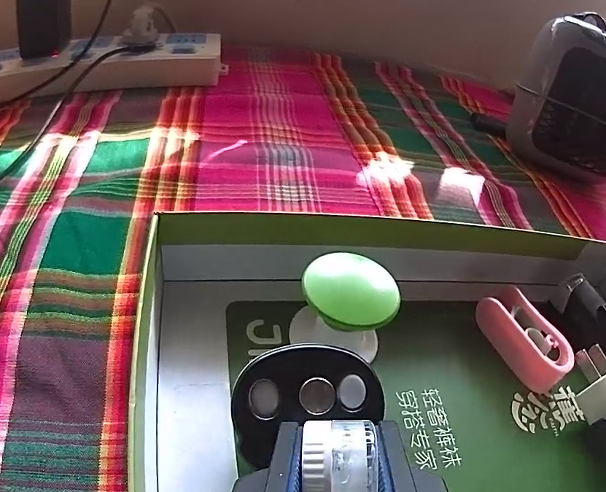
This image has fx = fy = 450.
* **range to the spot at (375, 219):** 174 millimetres.
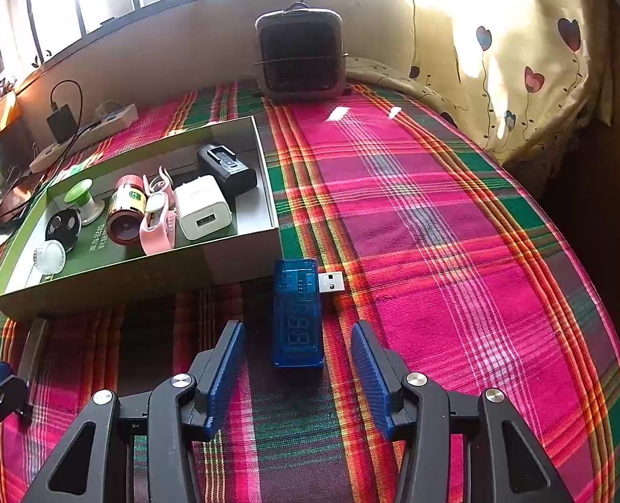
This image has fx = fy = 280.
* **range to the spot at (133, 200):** 160 millimetres.
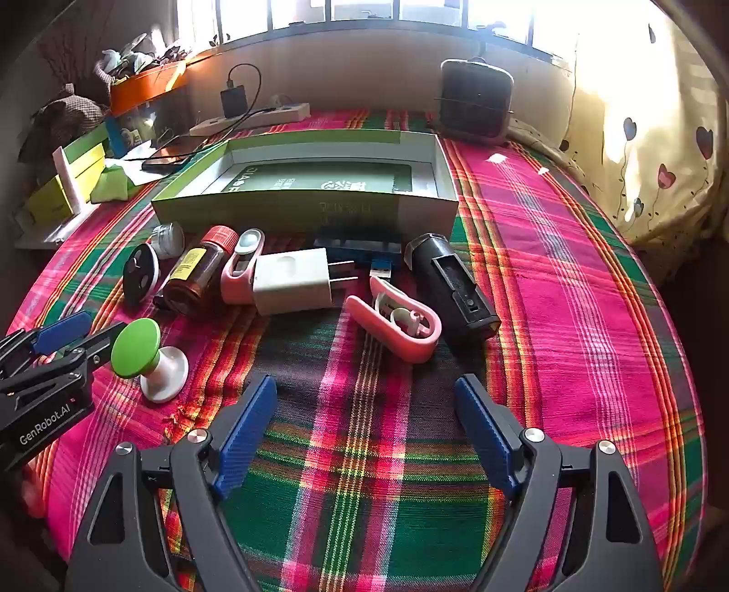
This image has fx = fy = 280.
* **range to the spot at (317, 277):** 139 millimetres.
